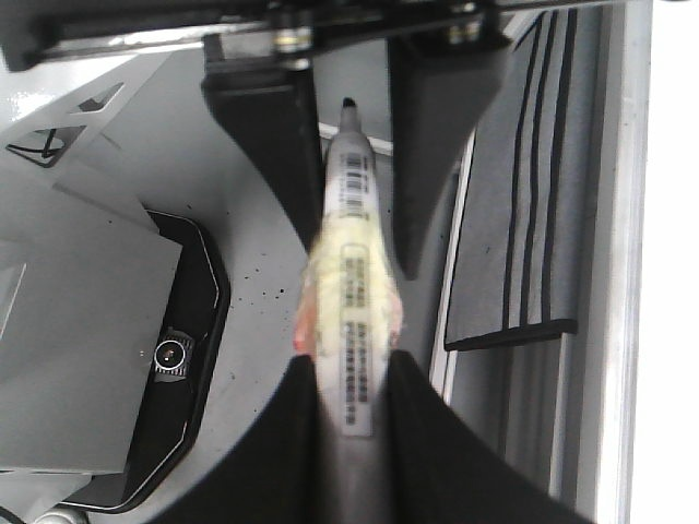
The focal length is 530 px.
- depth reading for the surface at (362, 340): 10.5 cm.
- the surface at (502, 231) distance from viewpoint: 60.6 cm.
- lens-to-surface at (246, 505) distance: 6.4 cm.
